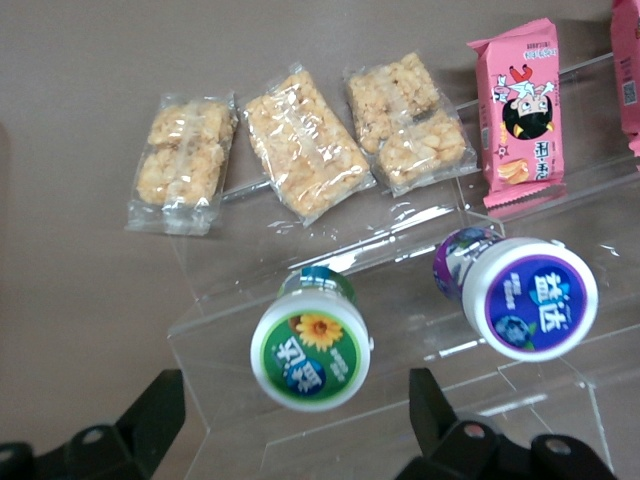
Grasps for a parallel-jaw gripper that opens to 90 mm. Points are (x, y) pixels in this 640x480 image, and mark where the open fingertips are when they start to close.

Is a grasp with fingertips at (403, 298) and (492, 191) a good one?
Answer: No

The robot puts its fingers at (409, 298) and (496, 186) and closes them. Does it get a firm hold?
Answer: No

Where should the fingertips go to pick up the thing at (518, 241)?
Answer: [[468, 349], [547, 220]]

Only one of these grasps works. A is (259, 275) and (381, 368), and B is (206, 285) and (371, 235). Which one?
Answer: A

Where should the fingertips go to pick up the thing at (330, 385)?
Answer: [[241, 321], [385, 343]]

